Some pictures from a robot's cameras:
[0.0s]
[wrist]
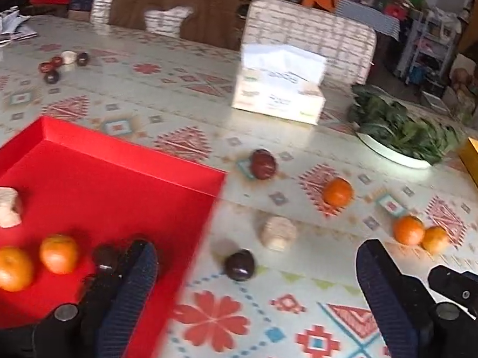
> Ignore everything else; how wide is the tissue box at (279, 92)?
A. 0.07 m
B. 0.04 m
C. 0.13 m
C. 0.13 m
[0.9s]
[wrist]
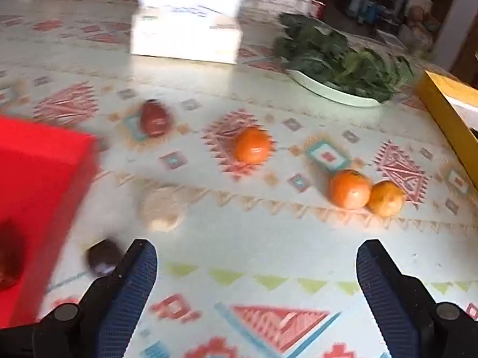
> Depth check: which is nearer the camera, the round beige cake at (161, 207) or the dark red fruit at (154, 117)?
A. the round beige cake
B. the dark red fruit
A. the round beige cake
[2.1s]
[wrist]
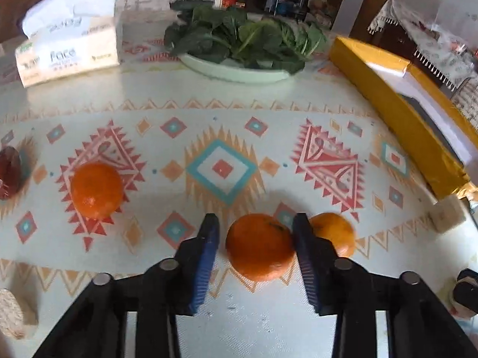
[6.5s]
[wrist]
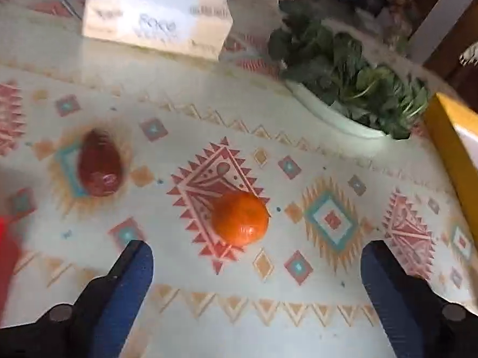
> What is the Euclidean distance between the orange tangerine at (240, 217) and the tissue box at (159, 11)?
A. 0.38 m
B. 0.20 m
B. 0.20 m
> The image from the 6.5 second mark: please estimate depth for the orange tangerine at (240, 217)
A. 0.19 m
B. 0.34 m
A. 0.19 m
